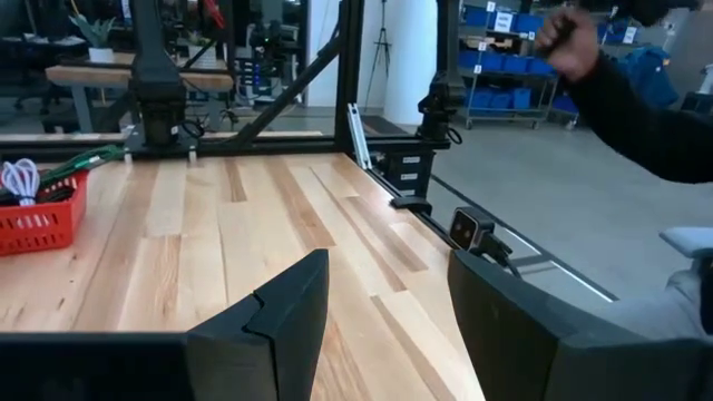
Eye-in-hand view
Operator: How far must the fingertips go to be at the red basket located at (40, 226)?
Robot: Close to 425 mm.
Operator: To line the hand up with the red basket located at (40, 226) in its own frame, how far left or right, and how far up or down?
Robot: Move 339 mm to the left and 92 mm down.
